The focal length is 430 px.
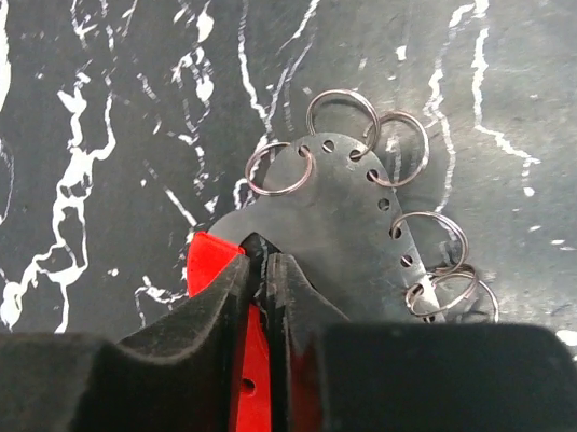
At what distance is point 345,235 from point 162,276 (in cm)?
7.5

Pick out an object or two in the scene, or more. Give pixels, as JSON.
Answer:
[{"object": "red-and-grey fan-shaped keyring plate", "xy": [342, 206]}]

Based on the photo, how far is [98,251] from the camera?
0.562 ft

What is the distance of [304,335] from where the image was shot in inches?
2.99

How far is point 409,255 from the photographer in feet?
0.452

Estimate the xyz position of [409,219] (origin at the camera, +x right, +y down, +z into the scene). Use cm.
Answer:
(4.0, 0.1, 14.0)

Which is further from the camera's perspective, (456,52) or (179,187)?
(179,187)

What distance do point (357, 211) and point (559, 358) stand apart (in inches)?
4.20

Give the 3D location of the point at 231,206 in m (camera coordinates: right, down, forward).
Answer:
(-0.021, -0.004, 0.155)

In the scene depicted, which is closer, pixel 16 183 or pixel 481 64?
pixel 481 64

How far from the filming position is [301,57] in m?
0.143

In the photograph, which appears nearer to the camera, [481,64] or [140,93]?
[481,64]

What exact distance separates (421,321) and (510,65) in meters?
0.084

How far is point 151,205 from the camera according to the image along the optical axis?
0.163m

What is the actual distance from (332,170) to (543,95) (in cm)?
6.7

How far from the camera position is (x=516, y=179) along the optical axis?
13.1 centimetres

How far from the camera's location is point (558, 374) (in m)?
0.033

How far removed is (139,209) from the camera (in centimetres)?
16.5
